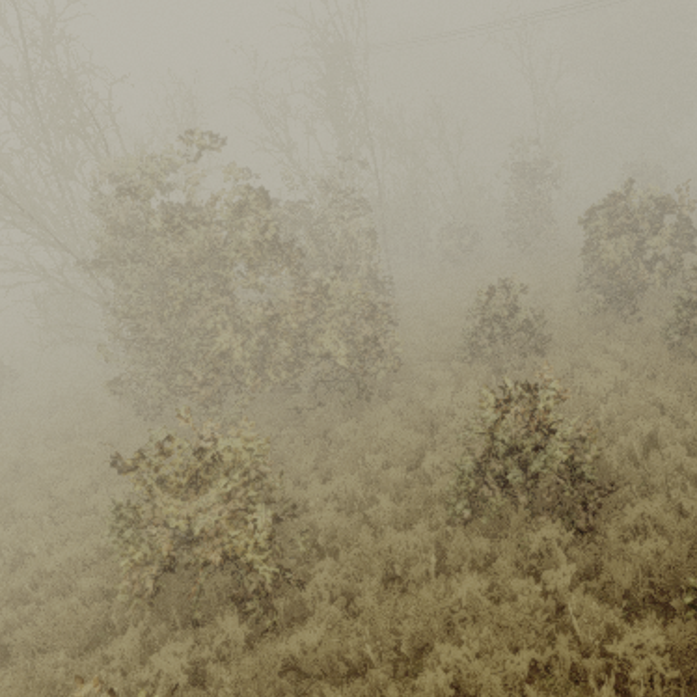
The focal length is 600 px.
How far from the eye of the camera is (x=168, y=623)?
8.73 m

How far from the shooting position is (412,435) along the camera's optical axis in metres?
11.0

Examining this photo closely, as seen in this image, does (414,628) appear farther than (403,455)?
No

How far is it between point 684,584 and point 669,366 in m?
6.10

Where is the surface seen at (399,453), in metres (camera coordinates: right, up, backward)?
(0.98, -1.84, -10.91)

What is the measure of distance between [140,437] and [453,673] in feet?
32.0

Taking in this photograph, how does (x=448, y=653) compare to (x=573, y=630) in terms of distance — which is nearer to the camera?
(x=448, y=653)

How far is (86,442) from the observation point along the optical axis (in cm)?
1499

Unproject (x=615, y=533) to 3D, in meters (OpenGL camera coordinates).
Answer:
(3.37, -2.29, -7.35)

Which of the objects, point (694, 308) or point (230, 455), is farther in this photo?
point (694, 308)

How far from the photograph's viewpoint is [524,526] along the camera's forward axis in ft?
26.1

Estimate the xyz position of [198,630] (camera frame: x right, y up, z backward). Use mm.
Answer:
(-1772, -3413, -8002)

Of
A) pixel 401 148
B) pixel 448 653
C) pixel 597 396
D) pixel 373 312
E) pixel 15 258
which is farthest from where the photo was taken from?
pixel 15 258

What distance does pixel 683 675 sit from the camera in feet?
19.1

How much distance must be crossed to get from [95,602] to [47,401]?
1195 cm

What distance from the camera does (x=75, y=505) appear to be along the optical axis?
39.2ft

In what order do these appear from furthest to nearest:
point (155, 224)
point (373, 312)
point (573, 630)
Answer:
point (373, 312) > point (155, 224) > point (573, 630)

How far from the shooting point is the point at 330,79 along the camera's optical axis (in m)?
20.9

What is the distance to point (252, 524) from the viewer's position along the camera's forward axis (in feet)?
25.6

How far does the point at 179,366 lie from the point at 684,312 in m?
11.2
